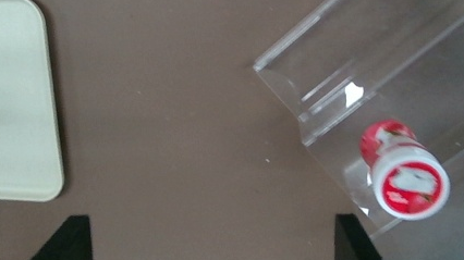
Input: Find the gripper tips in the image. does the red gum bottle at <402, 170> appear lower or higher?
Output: Higher
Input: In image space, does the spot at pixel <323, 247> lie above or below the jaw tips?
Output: Below
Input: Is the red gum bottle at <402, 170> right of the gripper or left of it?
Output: Right
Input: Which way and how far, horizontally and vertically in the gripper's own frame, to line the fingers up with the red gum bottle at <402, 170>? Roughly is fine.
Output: Right by 0.13 m, down by 0.04 m
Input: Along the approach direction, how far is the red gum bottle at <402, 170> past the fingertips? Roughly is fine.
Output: Approximately 0.16 m
